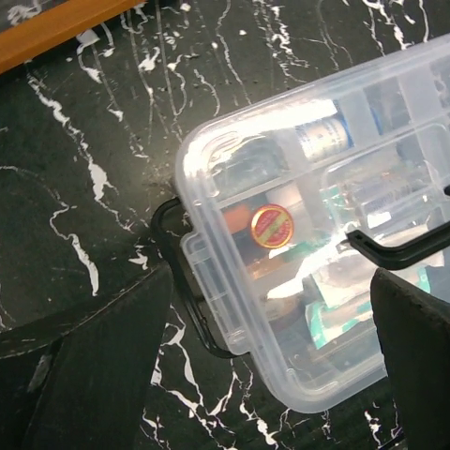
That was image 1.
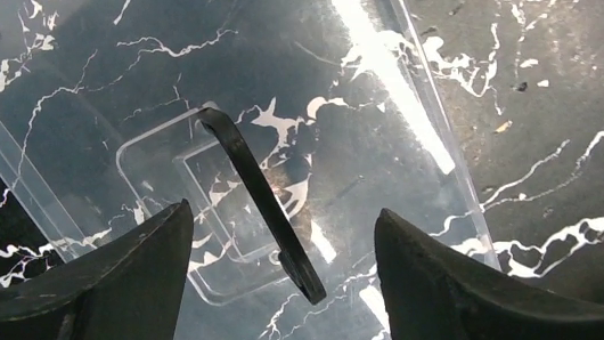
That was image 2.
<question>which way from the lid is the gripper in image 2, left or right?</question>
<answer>right</answer>
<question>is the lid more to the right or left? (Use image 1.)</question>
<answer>right</answer>
